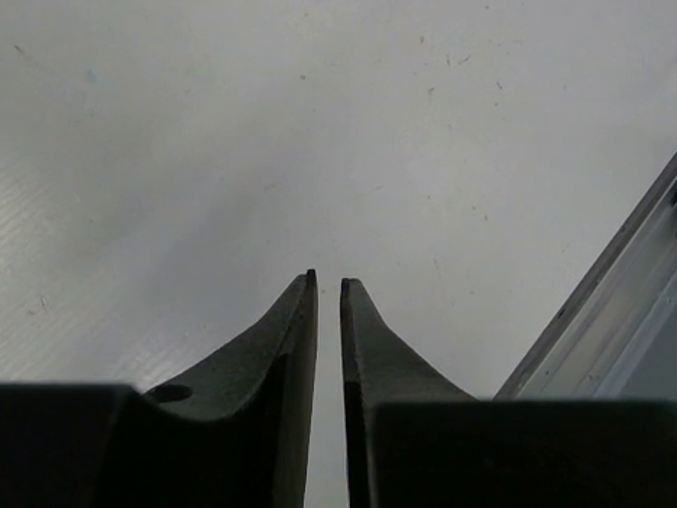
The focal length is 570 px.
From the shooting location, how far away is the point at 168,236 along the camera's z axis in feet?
1.10

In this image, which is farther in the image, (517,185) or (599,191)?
(599,191)

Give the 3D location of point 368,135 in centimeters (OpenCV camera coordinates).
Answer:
(2.1, -8.3, 39.3)

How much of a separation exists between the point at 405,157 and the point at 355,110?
0.167 ft

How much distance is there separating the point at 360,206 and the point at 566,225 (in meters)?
0.20

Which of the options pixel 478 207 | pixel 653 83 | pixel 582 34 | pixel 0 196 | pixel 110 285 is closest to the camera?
pixel 0 196

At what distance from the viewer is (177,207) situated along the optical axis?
33.7 centimetres

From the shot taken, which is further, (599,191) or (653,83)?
(653,83)

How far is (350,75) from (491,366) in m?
0.25

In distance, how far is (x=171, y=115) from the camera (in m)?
0.33

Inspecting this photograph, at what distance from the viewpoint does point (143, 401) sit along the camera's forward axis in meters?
0.04

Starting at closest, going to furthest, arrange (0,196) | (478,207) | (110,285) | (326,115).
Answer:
(0,196) < (110,285) < (326,115) < (478,207)

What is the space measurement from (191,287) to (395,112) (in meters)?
0.19

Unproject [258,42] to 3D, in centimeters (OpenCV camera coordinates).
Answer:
(-5.1, -13.5, 35.6)

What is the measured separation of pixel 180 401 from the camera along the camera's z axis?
7.1cm

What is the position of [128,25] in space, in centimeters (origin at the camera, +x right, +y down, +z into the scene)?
(-12.2, -13.2, 32.1)

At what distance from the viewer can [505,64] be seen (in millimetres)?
448

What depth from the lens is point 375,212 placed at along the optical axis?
1.302ft

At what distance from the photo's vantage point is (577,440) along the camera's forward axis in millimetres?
33

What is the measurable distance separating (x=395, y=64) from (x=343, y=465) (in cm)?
38.7

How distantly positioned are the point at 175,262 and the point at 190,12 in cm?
15.2

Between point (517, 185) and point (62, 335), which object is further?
point (517, 185)

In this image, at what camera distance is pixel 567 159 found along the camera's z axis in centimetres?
48.0
